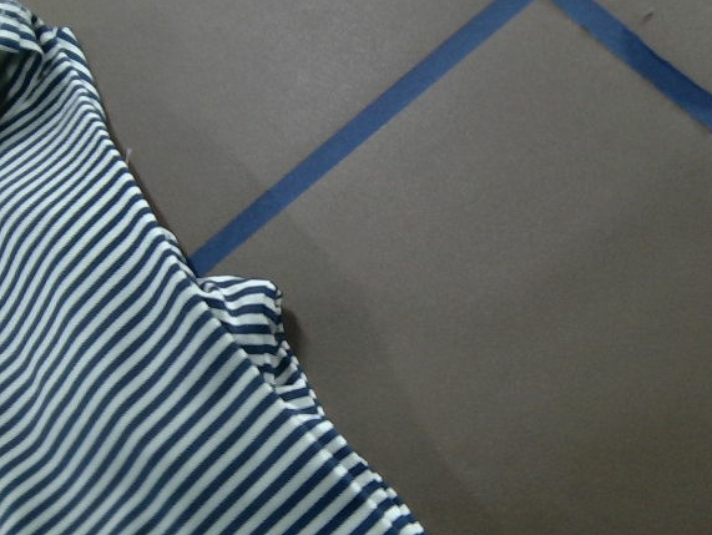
Out of point (207,19) and point (195,341), closest to the camera is point (195,341).
Taking depth into account, point (264,450) and point (195,341) are 4 cm apart.
The distance between the lens and point (680,346) is 17 cm.
The camera sees point (212,291) at a depth of 19 cm.
From where the picture was taken, point (264,450) is about 17 cm away.
Point (299,488) has a depth from the camera of 17 cm.
The distance from the camera to point (490,161) is 19 cm.
